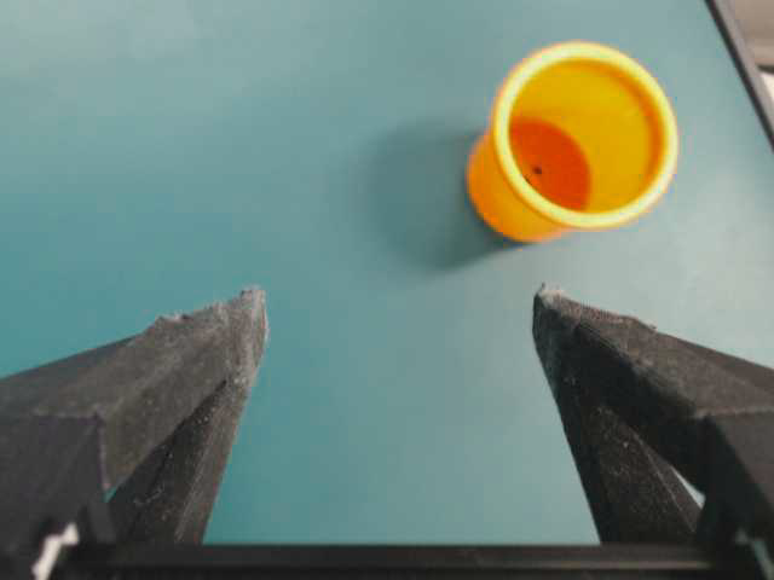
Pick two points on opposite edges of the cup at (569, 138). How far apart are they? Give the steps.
Physical size: about 7.3 cm
Endpoints: (469, 157), (676, 118)
Size in the image = sqrt((676 - 469)^2 + (157 - 118)^2) = 211 px
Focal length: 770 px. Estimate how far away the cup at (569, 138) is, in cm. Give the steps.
Distance = focal length * physical size / size in the image = 770 * 7.3 / 211 = 26.6 cm
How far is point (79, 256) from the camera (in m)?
0.271
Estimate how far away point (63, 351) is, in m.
0.265
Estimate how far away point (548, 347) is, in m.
0.155
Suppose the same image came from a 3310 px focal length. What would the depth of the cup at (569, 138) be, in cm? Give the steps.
Distance = focal length * physical size / size in the image = 3310 * 7.3 / 211 = 114.5 cm
